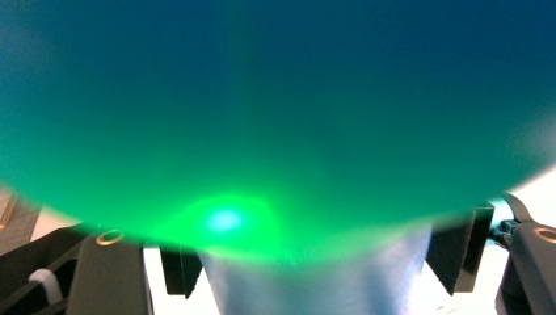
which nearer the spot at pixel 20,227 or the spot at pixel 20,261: the spot at pixel 20,261
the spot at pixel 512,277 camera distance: 0.067 metres
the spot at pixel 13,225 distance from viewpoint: 1.247 metres
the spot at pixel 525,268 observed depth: 0.061 metres
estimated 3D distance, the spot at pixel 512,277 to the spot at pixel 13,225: 1.716 metres
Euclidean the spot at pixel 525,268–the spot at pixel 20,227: 1.679 metres
